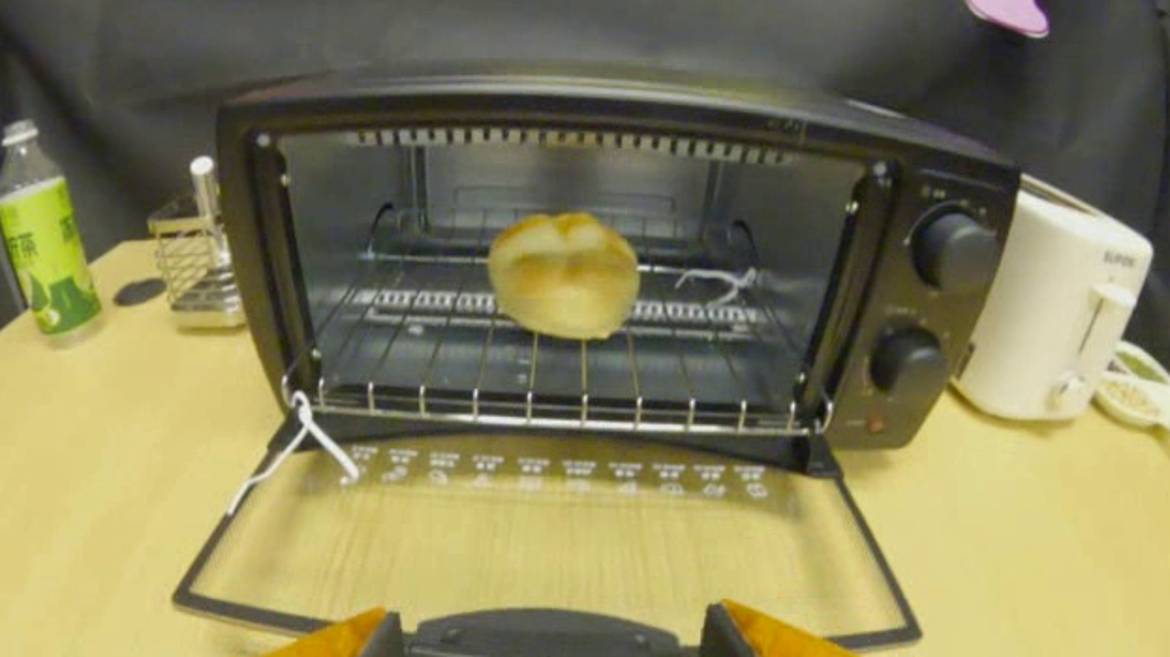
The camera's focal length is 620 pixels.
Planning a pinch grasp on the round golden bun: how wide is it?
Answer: 6.4 cm.
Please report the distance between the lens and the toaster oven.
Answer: 30.1 cm.
